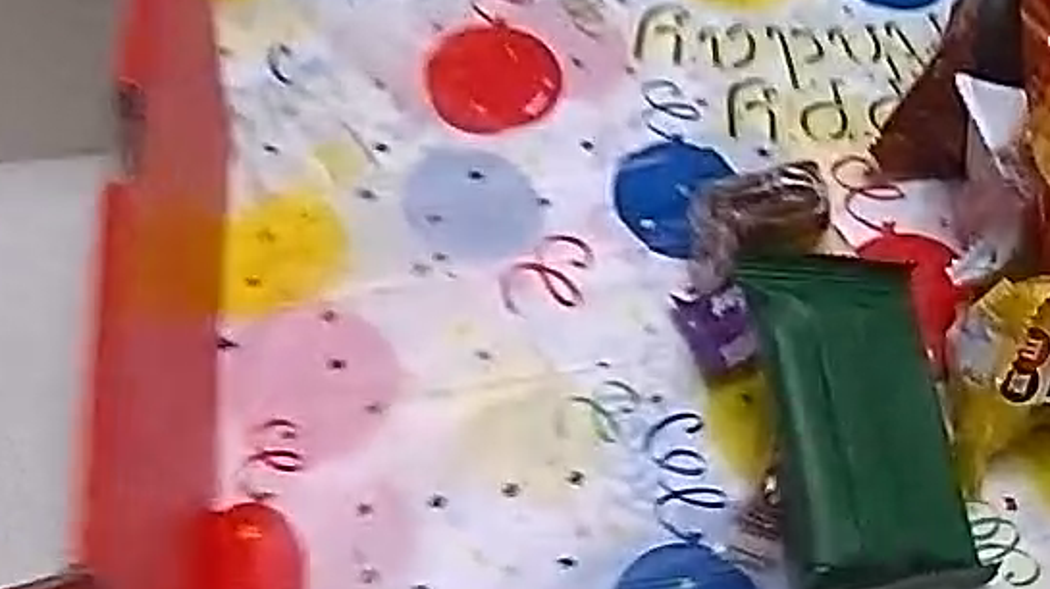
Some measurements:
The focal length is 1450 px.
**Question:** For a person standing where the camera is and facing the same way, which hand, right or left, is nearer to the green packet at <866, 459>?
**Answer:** right

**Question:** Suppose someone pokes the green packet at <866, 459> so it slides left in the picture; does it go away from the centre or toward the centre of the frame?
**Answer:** toward the centre

